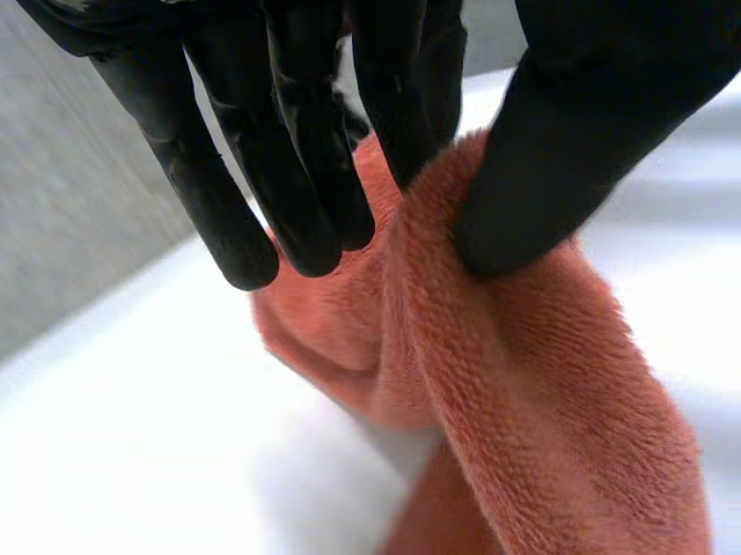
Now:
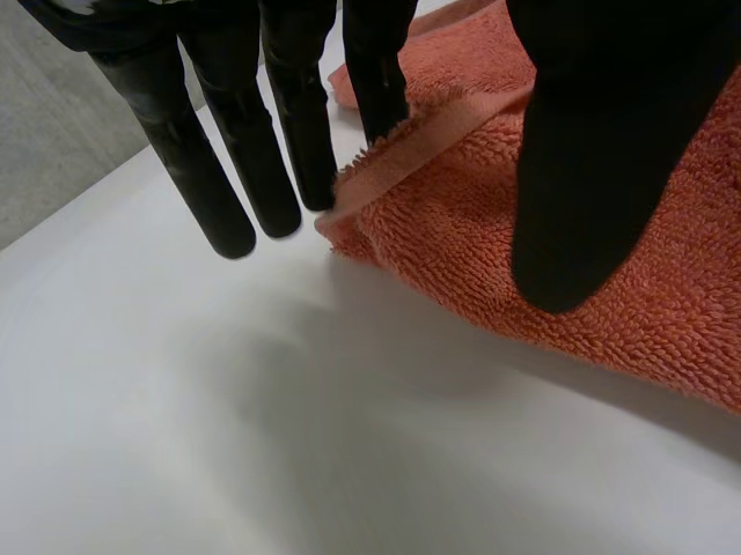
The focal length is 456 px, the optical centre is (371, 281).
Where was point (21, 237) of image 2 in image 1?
[113, 294]
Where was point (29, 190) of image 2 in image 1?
[122, 261]
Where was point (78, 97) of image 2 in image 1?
[162, 198]
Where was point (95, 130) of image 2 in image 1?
[171, 219]
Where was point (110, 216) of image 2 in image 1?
[169, 290]
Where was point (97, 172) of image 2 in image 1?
[169, 249]
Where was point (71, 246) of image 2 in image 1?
[141, 309]
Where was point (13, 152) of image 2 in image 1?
[116, 235]
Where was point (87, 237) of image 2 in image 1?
[152, 304]
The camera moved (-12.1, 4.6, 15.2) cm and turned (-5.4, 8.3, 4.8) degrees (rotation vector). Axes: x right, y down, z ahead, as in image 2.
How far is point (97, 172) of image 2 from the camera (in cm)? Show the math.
In image 1: (169, 249)
Lens distortion: small
With the camera's turn undone = (169, 249) rotated by (5.4, -8.3, -4.8) degrees = (77, 223)
Disparity in y = 223 − 172 = 51 px
Pixels from centre = 223 − 281 = -58 px
Depth = (focal length × move down − pixels from centre × move ahead) / disparity = (456 × 4.6 − (-58) × 15.2) / 51 = (2097.6 − (-881.6)) / 51 = 2979.2 / 51 = 58.4 cm
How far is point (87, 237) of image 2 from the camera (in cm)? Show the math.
In image 1: (152, 304)
Lens distortion: small
With the camera's turn undone = (152, 304) rotated by (5.4, -8.3, -4.8) degrees = (66, 284)
Disparity in y = 284 − 237 = 47 px
Pixels from centre = 284 − 281 = 3 px
Depth = (focal length × move down − pixels from centre × move ahead) / disparity = (456 × 4.6 − 3 × 15.2) / 47 = (2097.6 − 45.6) / 47 = 2052 / 47 = 43.7 cm
